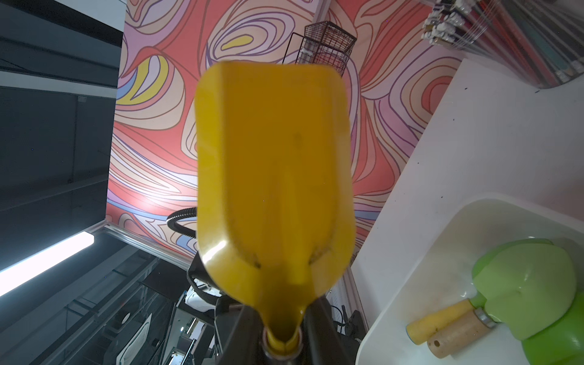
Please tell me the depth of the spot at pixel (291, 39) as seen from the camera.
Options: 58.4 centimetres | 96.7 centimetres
58.4 centimetres
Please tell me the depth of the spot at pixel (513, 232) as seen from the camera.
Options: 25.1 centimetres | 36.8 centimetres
25.1 centimetres
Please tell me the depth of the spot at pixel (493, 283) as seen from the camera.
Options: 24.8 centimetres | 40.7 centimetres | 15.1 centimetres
24.8 centimetres
